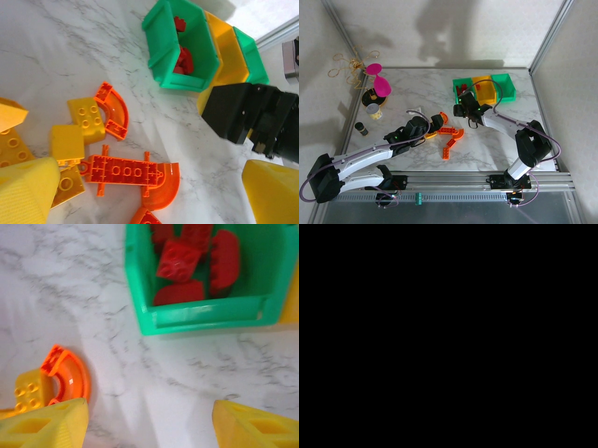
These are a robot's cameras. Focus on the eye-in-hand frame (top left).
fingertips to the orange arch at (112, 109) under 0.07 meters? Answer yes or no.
No
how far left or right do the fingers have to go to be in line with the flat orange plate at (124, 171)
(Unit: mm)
About 34 millimeters left.
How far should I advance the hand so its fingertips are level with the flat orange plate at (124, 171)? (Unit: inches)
Looks like 3.8 inches.
